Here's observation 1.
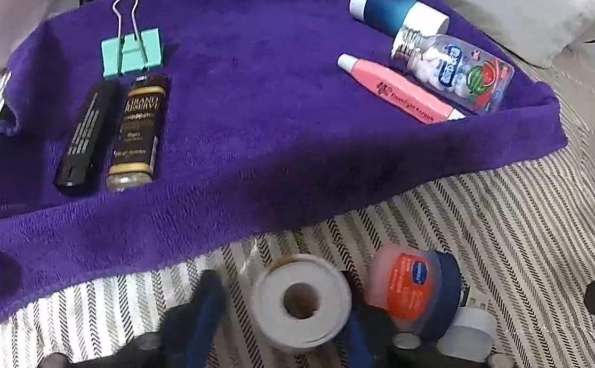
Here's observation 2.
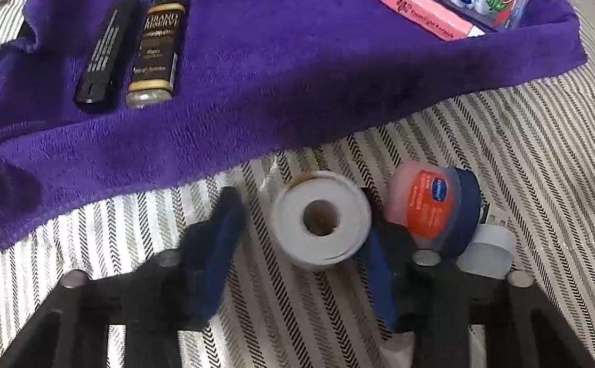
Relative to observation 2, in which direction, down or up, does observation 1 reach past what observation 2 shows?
up
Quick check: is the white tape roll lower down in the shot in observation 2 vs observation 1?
no
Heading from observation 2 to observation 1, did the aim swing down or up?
up
